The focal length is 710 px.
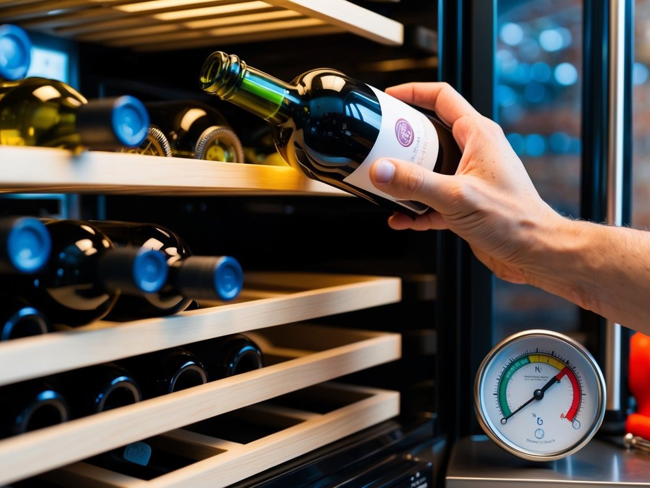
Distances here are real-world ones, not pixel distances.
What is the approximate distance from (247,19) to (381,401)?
511 millimetres

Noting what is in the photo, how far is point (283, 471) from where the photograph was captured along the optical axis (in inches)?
28.9

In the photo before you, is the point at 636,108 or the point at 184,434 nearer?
the point at 184,434

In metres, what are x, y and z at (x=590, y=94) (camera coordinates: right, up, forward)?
(0.40, 0.23, 1.08)

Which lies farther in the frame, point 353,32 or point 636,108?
point 636,108

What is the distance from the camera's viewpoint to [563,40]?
351cm

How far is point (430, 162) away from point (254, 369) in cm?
31

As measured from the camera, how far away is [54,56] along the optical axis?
36.5 inches

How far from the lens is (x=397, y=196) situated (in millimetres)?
748

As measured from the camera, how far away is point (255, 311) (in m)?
0.70

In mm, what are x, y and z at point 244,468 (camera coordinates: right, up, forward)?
(-77, -213, 678)

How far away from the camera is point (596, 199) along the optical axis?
107 cm

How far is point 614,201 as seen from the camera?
41.2 inches

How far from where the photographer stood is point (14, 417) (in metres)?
0.56

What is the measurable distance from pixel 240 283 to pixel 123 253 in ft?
0.37

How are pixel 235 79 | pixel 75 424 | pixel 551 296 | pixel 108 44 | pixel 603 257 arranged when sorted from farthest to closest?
pixel 551 296
pixel 108 44
pixel 603 257
pixel 235 79
pixel 75 424

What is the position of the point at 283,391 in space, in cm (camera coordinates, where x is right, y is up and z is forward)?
(-4, -15, 73)

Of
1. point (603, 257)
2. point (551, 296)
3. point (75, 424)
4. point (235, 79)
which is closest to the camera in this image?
point (75, 424)

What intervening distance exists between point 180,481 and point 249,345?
205mm

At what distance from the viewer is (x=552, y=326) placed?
3376 millimetres

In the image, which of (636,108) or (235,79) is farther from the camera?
(636,108)

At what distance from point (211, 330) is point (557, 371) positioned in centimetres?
48

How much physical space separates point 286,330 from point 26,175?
23.1 inches
